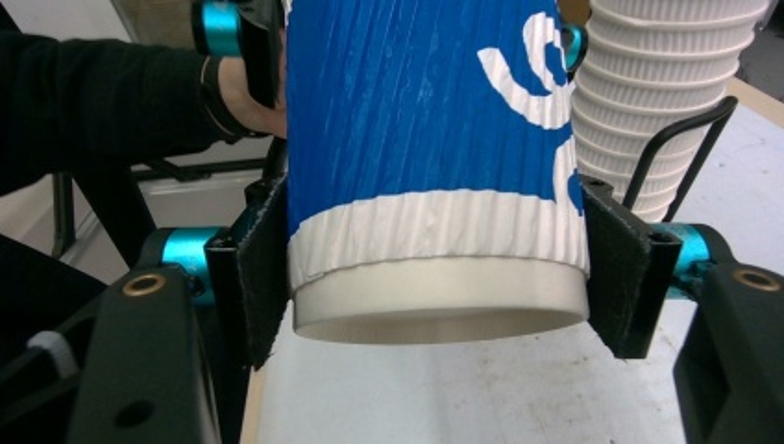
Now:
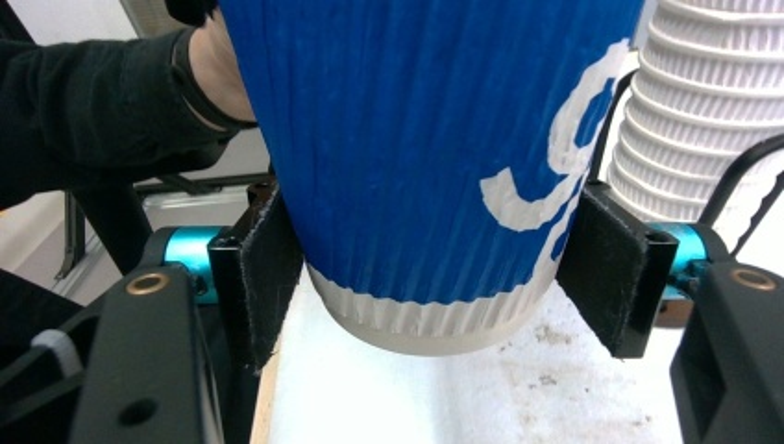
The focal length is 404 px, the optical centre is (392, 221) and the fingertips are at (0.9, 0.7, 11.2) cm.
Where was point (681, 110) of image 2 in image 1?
[610, 98]
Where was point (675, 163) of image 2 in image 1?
[608, 144]
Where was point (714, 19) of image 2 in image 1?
[630, 24]
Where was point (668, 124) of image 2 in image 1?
[601, 111]
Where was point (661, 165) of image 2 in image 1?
[597, 146]
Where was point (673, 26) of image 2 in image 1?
[602, 29]
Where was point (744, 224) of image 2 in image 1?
[669, 196]
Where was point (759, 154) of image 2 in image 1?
[666, 135]
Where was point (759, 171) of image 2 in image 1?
[669, 149]
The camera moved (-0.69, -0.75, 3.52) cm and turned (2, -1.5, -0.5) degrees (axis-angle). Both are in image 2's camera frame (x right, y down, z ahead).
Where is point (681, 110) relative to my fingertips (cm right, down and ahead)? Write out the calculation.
Match in image 1: (610, 98)
Lens distortion: small
With the camera's turn undone = (610, 98) rotated by (-2, 1.5, 0.5) degrees = (623, 114)
Disparity in x = 623 − 681 = -58 px
Pixels from centre = 623 − 392 = 231 px
Depth = (focal length × move right − pixels from centre × move ahead) / disparity = (404 × (-0.69) − 231 × 3.52) / (-58) = (-278.76 − 813.12) / (-58) = -1091.88 / (-58) = 18.8 cm
Right of the camera ≈ 13.6 cm
Down from the camera ≈ -5.2 cm
From the fingertips = (right, down, depth) − fingertips = (13.6, -5.2, 18.8) − (0.9, 0.7, 11.2) = (12.7, -5.9, 7.6) cm
Between the fingers? no
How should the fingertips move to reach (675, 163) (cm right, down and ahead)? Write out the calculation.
Match in image 1: (608, 144)
Lens distortion: small
With the camera's turn undone = (608, 144) rotated by (-2, 1.5, 0.5) degrees = (621, 159)
Disparity in x = 621 − 675 = -54 px
Pixels from centre = 621 − 392 = 229 px
Depth = (focal length × move right − pixels from centre × move ahead) / disparity = (404 × (-0.69) − 229 × 3.52) / (-54) = (-278.76 − 806.08) / (-54) = -1084.84 / (-54) = 20.1 cm
Right of the camera ≈ 14.3 cm
Down from the camera ≈ -2.9 cm
From the fingertips = (right, down, depth) − fingertips = (14.3, -2.9, 20.1) − (0.9, 0.7, 11.2) = (13.4, -3.6, 8.9) cm
Between the fingers? no
